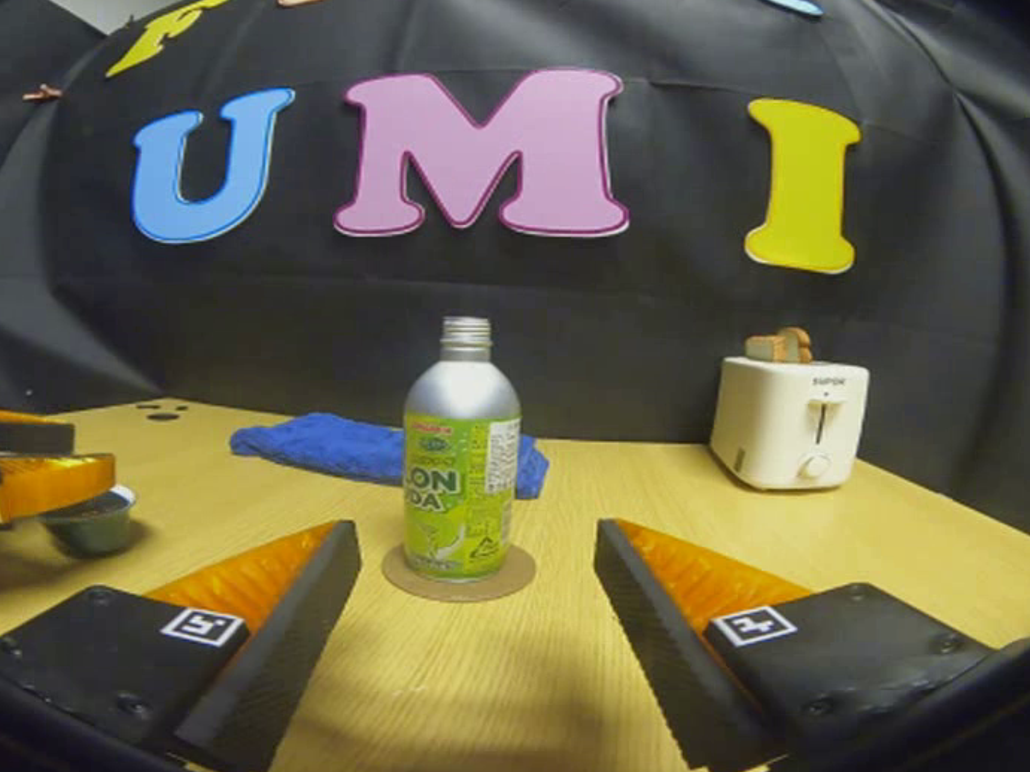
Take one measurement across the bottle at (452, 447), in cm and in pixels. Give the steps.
Actual size ≈ 6.0 cm
Endpoints: (405, 447), (517, 449)
Size in the image = sqrt((517 - 405)^2 + (449 - 447)^2) = 112 px
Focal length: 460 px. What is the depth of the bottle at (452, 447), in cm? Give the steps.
Distance = focal length * actual size / size in the image = 460 * 6.0 / 112 = 24.6 cm
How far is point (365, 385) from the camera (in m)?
0.599
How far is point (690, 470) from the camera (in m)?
0.461
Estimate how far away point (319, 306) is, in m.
0.569
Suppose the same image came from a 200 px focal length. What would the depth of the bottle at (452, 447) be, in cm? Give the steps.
Distance = focal length * actual size / size in the image = 200 * 6.0 / 112 = 10.7 cm
